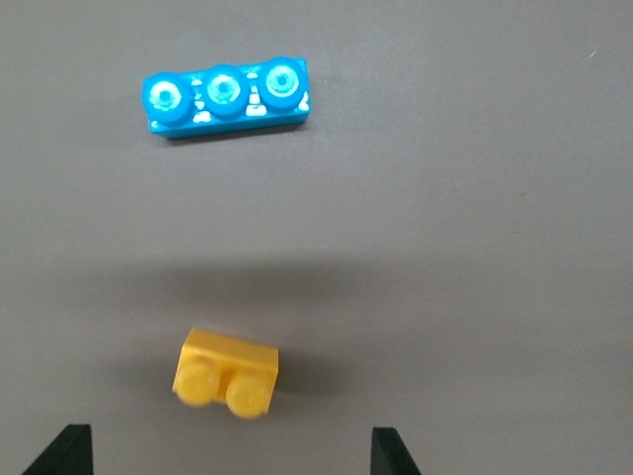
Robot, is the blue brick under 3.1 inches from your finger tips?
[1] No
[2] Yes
[1] No
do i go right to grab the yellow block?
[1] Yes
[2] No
[2] No
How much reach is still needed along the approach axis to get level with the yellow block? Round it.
5 inches
